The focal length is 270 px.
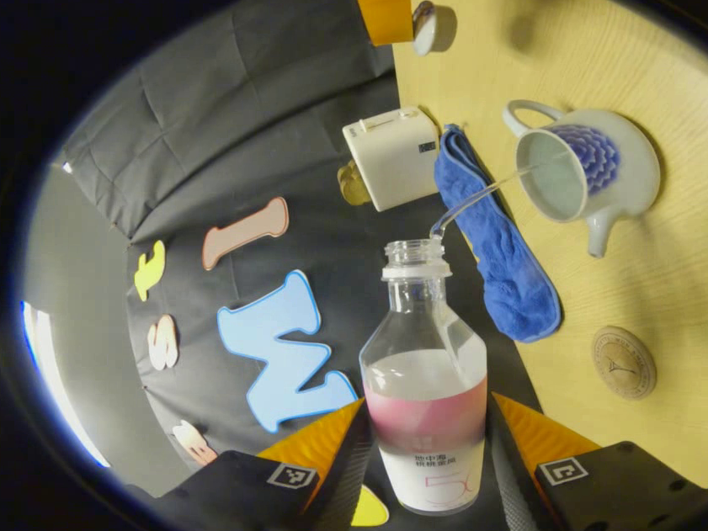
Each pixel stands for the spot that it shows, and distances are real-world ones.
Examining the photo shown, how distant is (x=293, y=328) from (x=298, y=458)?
568 millimetres

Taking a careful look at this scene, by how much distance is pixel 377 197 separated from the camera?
0.562 m

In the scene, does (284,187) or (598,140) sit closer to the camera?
(598,140)

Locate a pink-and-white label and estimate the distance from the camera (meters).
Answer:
(427,397), 0.088 meters

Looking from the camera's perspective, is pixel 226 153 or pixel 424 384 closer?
pixel 424 384

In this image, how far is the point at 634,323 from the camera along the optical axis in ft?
0.434

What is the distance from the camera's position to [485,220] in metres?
0.364

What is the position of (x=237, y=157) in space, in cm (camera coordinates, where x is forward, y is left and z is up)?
(60.6, 31.9, 31.4)

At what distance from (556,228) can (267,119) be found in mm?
617

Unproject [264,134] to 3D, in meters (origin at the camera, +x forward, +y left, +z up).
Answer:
(0.547, 0.231, 0.348)

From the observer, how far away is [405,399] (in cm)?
9.2

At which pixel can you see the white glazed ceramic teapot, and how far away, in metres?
(582,174), 0.081 metres

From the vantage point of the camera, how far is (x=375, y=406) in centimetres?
10.3

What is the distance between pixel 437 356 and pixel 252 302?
663 mm

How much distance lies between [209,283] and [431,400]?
81.7 centimetres

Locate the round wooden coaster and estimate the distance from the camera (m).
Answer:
(624,362), 0.148 m

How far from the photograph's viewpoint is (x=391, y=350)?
0.104m

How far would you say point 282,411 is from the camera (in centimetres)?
56.8

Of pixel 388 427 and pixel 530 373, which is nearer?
pixel 388 427

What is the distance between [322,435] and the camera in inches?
3.57

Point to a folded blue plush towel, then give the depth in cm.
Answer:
(503,254), 35.7 cm

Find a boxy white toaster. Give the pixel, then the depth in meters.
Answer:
(391, 157), 0.480 meters
